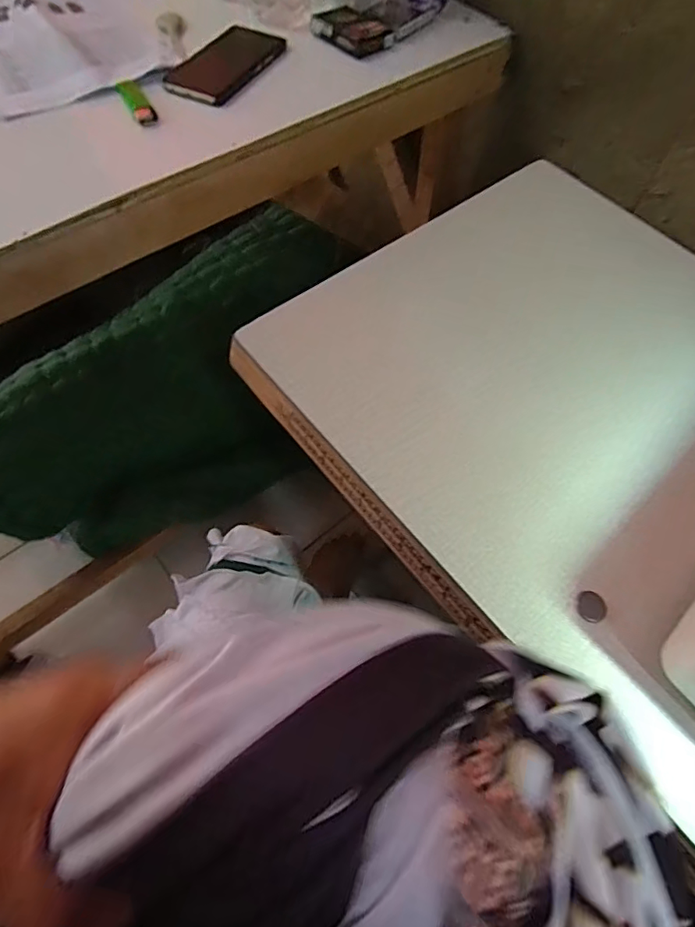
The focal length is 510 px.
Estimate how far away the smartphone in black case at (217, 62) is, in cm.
60.6
